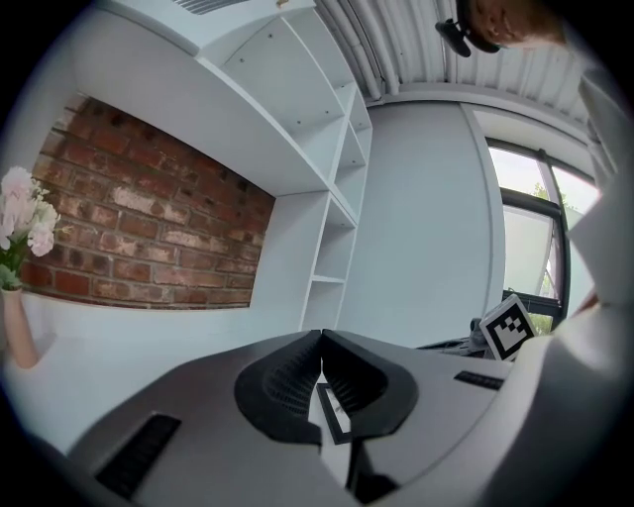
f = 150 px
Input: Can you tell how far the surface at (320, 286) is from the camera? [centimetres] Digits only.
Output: 68
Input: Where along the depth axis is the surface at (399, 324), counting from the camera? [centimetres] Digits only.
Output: 76
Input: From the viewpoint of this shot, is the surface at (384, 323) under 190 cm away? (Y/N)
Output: Y
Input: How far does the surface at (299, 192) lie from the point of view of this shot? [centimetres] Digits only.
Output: 48
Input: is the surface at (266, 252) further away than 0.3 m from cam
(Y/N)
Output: Y
